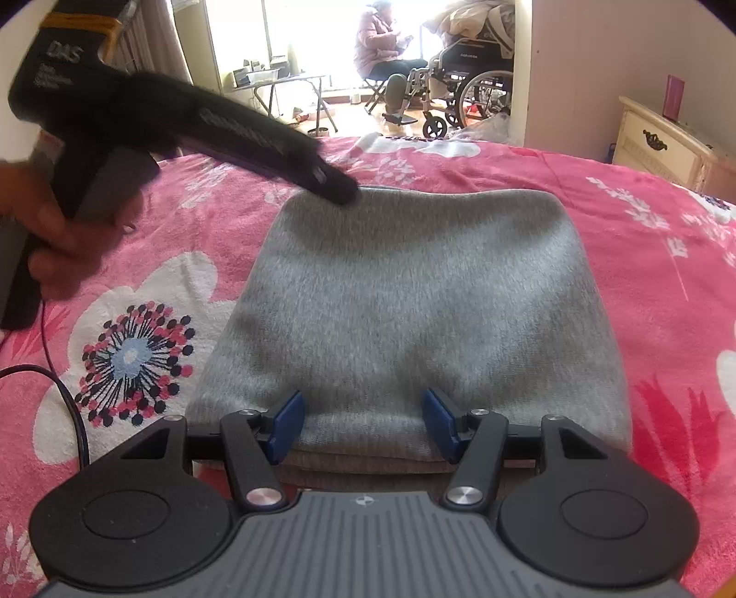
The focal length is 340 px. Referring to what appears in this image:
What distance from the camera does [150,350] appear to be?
235 millimetres

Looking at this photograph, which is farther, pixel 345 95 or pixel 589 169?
pixel 345 95

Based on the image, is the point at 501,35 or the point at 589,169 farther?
the point at 501,35

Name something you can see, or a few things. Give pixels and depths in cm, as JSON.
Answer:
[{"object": "seated person", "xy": [382, 46], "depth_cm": 194.2}, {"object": "wheelchair", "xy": [469, 83], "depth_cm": 136.1}]

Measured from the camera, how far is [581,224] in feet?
1.005

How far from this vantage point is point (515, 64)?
1.118m

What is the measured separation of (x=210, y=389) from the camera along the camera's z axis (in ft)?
0.560

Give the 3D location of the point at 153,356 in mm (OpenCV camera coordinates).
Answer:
(-166, 31, 230)

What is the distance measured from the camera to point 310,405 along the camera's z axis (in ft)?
0.513

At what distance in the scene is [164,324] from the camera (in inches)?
10.00

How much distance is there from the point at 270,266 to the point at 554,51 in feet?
4.578

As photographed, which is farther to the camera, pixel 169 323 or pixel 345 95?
pixel 345 95

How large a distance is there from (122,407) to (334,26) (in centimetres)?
307.9

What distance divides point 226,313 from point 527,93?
1416 millimetres

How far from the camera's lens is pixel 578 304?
170mm

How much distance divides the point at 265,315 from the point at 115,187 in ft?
0.396

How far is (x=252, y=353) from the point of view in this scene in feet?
0.623

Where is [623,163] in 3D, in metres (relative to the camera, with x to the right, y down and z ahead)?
(0.938, -0.556, 0.895)
